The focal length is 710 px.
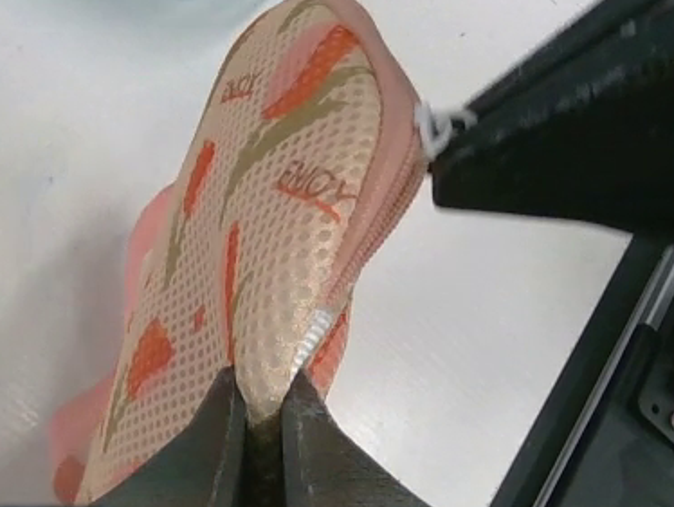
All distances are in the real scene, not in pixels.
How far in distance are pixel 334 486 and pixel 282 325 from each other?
4.5 centimetres

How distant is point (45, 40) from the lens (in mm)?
362

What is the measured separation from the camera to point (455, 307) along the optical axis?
1.411 ft

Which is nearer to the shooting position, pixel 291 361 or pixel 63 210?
pixel 291 361

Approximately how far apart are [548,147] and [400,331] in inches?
11.36

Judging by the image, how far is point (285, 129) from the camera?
148 millimetres

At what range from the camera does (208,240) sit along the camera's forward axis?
162mm

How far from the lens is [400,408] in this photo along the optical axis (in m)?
0.397

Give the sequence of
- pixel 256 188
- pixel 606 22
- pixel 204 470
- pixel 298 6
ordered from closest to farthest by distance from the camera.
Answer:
pixel 204 470 < pixel 606 22 < pixel 256 188 < pixel 298 6

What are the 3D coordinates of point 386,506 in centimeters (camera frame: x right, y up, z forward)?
(0.5, -2.8, 7.8)

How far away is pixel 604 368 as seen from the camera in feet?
1.548

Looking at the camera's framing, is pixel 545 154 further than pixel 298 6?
No

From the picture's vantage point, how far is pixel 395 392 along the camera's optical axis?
39.8 cm

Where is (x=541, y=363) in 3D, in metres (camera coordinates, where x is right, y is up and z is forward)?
(0.126, -0.069, 0.448)

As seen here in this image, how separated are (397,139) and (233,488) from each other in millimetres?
77

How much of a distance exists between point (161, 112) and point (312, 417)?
0.991 feet

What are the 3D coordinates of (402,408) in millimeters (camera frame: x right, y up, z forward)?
(36, -87, 397)

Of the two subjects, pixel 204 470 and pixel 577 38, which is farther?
pixel 577 38

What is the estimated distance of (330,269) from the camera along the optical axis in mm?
129

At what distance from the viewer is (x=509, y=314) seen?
1.464 feet

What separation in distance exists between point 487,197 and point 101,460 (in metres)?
0.124

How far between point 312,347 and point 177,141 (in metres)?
0.276

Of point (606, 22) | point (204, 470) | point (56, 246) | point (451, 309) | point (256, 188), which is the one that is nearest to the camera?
point (204, 470)
